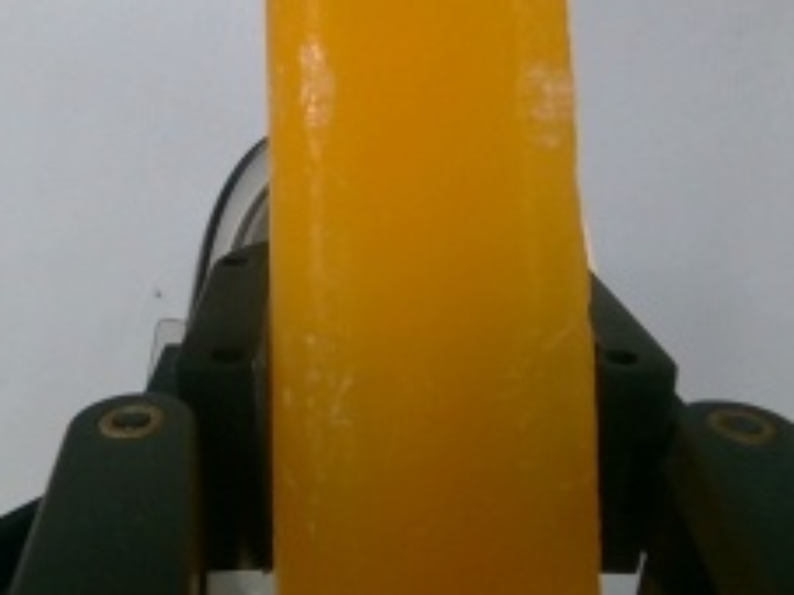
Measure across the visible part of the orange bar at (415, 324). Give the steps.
Actual size ≈ 3.1 cm
Opposite edges: (273, 329), (584, 320)
Apparent size = √((584 − 273)² + (329 − 320)²) = 311 px
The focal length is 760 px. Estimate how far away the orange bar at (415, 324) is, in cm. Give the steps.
Distance = focal length × actual size ÷ apparent size = 760 × 3.1 ÷ 311 = 7.6 cm
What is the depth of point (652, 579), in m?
0.080
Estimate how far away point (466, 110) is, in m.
0.077
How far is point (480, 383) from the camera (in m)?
0.075
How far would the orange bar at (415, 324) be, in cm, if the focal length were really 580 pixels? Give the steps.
Distance = focal length × actual size ÷ apparent size = 580 × 3.1 ÷ 311 = 5.8 cm
